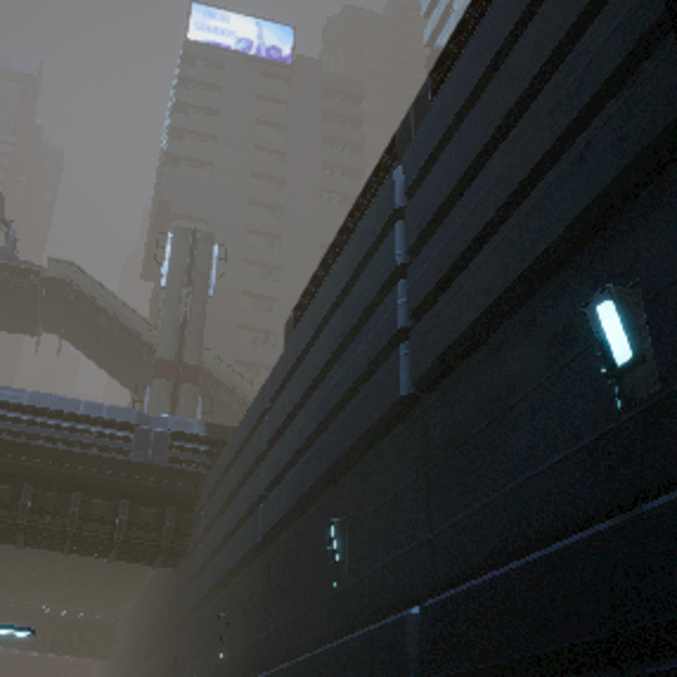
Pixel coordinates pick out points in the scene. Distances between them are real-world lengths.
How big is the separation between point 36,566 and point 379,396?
24.9 meters

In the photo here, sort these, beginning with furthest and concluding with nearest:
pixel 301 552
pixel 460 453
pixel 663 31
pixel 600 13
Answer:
pixel 301 552, pixel 460 453, pixel 600 13, pixel 663 31

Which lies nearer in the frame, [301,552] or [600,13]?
[600,13]

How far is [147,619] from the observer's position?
25.9 meters

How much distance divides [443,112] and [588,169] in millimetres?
3438

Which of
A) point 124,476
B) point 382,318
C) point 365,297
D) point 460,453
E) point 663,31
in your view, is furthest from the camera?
point 124,476

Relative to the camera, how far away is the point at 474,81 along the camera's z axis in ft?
29.7

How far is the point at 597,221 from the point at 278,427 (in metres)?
8.43

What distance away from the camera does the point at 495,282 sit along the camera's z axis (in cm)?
755

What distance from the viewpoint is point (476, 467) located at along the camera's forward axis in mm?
7501

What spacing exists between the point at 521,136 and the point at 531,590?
4168mm

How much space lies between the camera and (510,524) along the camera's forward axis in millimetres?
6771

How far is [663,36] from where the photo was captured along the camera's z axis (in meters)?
6.29

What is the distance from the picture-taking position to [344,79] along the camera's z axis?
7341cm

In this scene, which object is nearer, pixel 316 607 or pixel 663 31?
pixel 663 31

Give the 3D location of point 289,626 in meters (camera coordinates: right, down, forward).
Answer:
(-0.80, 4.56, 11.58)

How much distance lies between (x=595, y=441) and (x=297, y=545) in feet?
23.2

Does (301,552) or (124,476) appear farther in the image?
(124,476)

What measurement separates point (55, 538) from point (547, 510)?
1696cm

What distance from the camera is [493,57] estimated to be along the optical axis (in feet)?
28.7

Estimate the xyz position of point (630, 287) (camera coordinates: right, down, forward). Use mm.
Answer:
(2027, -313, 6099)

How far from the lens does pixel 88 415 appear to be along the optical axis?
800 inches

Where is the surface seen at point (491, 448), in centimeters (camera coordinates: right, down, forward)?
(134, 107, 735)
